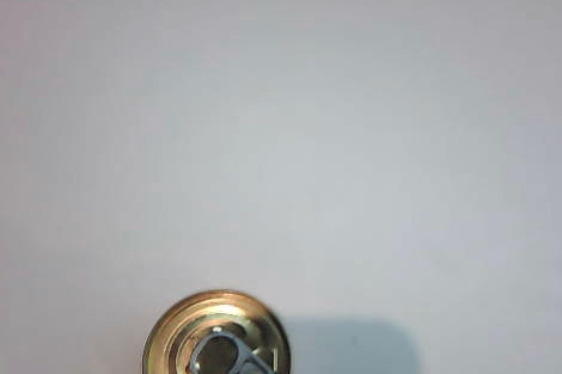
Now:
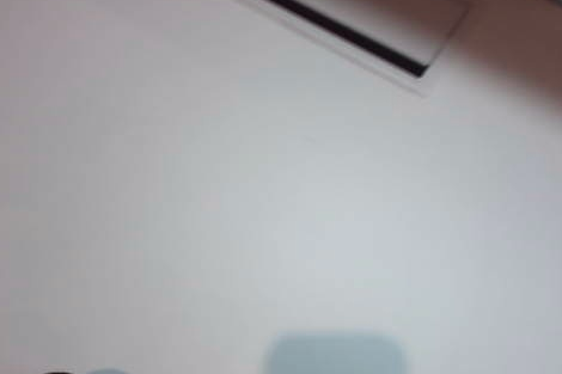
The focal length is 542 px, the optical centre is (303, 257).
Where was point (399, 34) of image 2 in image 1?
out of view
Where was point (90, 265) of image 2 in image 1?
out of view
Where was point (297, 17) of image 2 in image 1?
out of view
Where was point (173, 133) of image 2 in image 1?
out of view
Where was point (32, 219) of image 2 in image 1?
out of view
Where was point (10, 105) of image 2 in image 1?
out of view
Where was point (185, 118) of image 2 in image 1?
out of view
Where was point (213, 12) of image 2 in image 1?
out of view
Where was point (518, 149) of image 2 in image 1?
out of view
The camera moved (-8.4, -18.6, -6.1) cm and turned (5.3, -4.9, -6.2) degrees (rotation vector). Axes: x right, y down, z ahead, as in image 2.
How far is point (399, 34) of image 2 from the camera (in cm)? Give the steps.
Same point in image 1: out of view, so can't triangulate
Depth: about 46.5 cm
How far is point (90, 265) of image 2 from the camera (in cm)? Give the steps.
Same point in image 1: out of view, so can't triangulate
Depth: about 38.8 cm
